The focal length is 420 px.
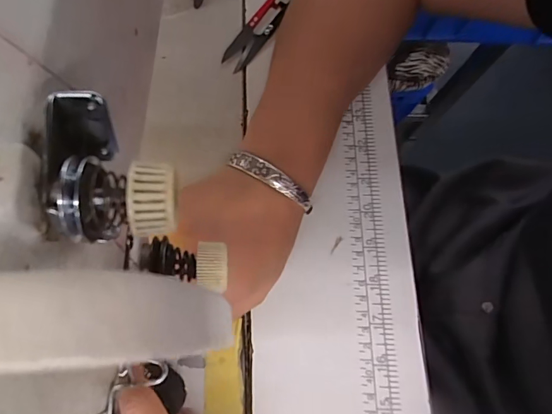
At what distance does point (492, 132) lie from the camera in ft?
3.604

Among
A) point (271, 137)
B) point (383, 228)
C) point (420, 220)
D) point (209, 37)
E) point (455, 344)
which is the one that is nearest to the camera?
point (271, 137)

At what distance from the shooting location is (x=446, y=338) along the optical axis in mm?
412

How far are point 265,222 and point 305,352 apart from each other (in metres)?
0.097

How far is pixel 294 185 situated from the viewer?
0.251m

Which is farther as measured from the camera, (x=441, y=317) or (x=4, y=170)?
(x=441, y=317)

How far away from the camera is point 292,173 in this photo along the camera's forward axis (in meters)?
0.254

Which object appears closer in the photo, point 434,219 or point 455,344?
point 455,344

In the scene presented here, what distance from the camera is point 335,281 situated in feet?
0.970

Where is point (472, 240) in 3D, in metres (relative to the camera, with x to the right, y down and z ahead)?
(0.195, 0.034, 0.460)

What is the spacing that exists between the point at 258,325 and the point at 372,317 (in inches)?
3.00

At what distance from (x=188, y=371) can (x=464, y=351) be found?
26.4 centimetres

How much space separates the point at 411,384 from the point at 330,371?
5.1 cm

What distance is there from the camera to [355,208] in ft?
1.020

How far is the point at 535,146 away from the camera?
3.772ft

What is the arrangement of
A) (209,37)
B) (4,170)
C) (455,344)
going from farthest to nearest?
1. (455,344)
2. (209,37)
3. (4,170)

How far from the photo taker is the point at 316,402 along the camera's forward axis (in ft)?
0.897

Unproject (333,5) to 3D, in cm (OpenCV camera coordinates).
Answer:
(3.5, -13.0, 28.0)

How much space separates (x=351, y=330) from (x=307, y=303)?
0.032 metres

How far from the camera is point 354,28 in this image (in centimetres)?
27.8

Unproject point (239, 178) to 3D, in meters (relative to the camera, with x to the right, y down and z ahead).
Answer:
(-0.023, -0.017, 0.251)

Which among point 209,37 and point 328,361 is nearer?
point 328,361

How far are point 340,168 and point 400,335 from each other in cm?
12.0
